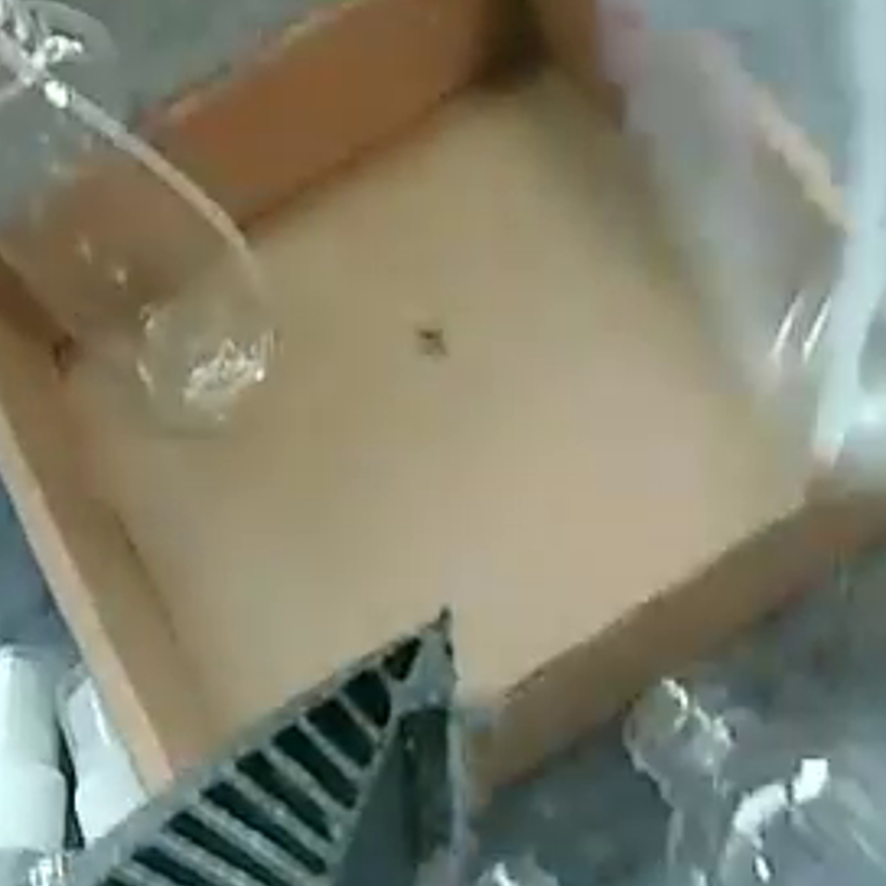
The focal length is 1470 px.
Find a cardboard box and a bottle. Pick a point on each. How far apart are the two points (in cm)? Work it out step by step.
Cardboard box: at (503, 431), depth ≈ 30.4 cm
Bottle: at (24, 102), depth ≈ 24.8 cm
Gap across the image ≈ 9.8 cm
Depth gap = 30.4 - 24.8 = 5.6 cm
Straight-line distance = sqrt(gap across the image^2 + depth gap^2) = sqrt(9.8^2 + 5.6^2) = 11.3 cm
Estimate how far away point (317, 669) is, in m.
0.287
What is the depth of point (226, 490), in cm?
31.3
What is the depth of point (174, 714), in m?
0.260
